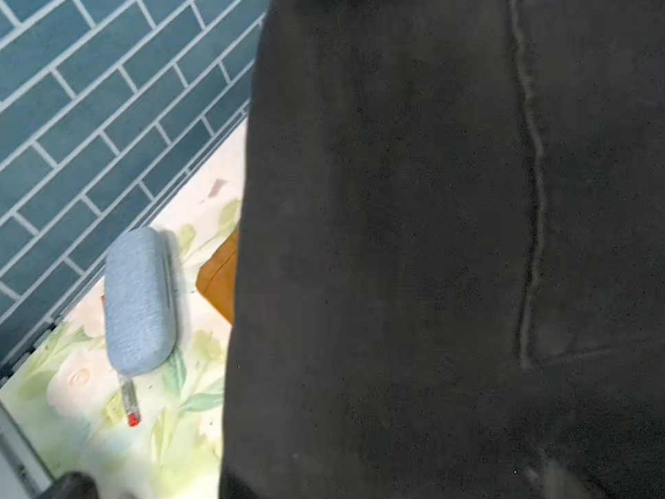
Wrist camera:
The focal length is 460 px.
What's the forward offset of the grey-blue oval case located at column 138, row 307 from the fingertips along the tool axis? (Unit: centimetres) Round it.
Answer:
Around 29 cm to go.
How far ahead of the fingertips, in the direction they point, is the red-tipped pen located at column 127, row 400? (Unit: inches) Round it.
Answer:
Close to 10 in.
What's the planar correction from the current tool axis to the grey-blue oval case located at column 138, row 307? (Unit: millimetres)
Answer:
The alignment correction needed for the grey-blue oval case located at column 138, row 307 in the gripper's frame is 163 mm left and 175 mm down.
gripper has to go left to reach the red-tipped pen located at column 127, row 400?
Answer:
Yes
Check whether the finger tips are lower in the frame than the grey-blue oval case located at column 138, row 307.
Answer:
Yes.
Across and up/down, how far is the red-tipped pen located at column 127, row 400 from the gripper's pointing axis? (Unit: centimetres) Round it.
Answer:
Aligning the claw with the red-tipped pen located at column 127, row 400 in gripper coordinates takes 17 cm left and 23 cm down.
